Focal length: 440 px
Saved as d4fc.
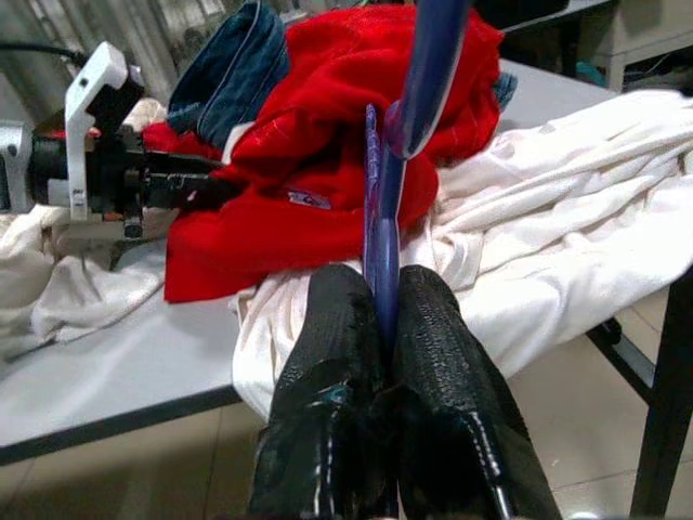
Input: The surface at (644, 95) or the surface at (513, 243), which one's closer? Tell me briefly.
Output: The surface at (513, 243) is in front.
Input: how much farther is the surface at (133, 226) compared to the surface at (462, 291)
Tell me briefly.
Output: Depth difference is 6.7 cm.
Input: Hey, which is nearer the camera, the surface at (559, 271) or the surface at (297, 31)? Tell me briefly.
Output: Should be the surface at (559, 271).
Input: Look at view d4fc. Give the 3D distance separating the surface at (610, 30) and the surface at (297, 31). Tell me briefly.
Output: The distance is about 82.7 cm.
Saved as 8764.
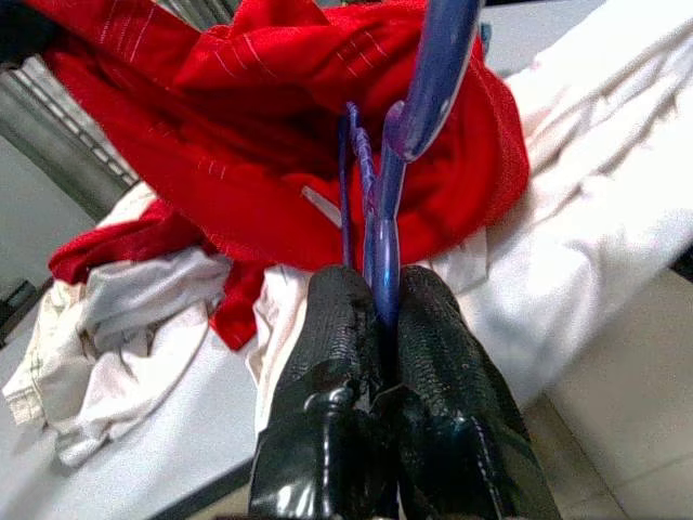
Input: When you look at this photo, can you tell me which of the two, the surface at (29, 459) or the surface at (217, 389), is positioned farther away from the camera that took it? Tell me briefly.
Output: Farther: the surface at (29, 459)
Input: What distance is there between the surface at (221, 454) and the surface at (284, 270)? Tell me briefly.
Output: Roughly 12.7 cm in a straight line.
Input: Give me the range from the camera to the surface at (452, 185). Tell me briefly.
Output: It's roughly 20.6 cm from the lens.
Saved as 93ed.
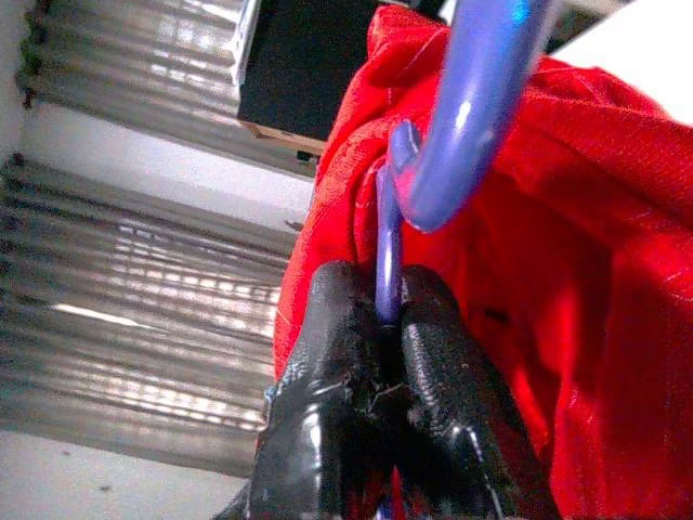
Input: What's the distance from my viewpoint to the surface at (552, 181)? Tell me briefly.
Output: I'd estimate 9.7 cm.
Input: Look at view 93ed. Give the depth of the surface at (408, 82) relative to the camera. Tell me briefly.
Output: About 11.1 cm.
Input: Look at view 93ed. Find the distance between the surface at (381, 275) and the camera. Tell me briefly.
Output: About 7.8 cm.
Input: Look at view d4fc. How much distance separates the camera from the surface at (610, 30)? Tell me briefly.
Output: Looks like 87.5 cm.
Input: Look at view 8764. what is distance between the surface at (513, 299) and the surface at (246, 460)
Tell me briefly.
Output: About 16.4 cm.
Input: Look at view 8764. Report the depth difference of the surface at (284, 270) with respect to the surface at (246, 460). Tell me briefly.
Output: 8.2 cm behind.
